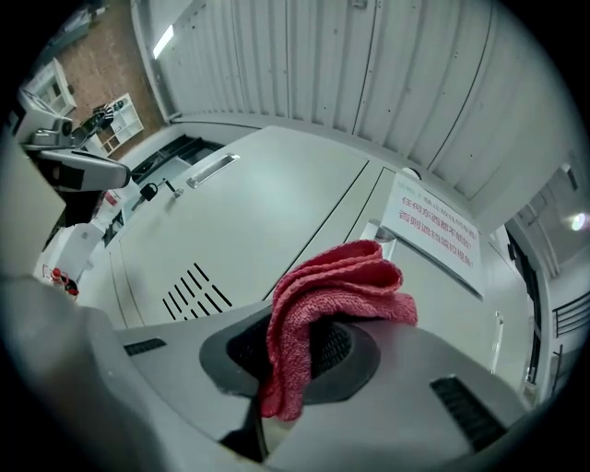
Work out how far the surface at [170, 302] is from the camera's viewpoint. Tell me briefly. Approximately 0.110 m.
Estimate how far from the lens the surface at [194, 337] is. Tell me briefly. Looks like 0.095 m.
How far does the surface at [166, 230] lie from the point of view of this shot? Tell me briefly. 0.158 m, roughly.
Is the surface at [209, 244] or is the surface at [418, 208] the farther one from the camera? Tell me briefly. The surface at [418, 208] lies farther out.
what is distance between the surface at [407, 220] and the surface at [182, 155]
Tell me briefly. Straight line: 3.199 m.
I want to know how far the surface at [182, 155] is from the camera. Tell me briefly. Looks like 1.989 m.
